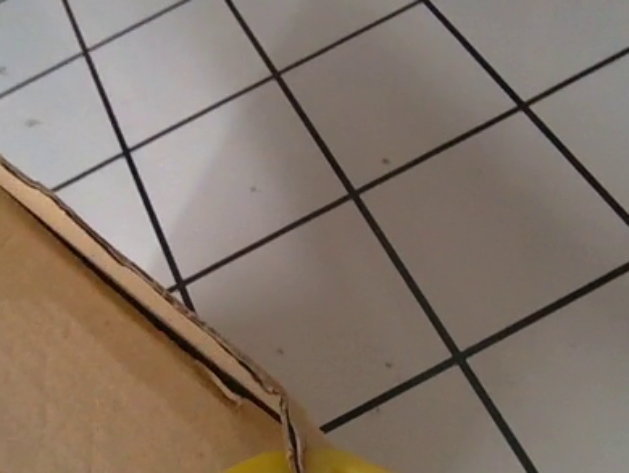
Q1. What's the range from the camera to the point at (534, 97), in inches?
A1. The point at (534, 97) lies at roughly 13.4 in from the camera.

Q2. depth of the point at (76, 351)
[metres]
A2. The camera sees the point at (76, 351) at a depth of 0.138 m.

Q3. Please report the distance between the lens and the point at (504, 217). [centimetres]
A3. The camera sees the point at (504, 217) at a depth of 30.9 cm.

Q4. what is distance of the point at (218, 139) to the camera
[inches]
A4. The camera is separated from the point at (218, 139) by 14.4 in.

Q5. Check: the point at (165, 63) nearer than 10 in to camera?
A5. No.

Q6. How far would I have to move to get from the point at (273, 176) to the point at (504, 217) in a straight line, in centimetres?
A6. The straight-line distance between the point at (273, 176) and the point at (504, 217) is 12.1 cm.

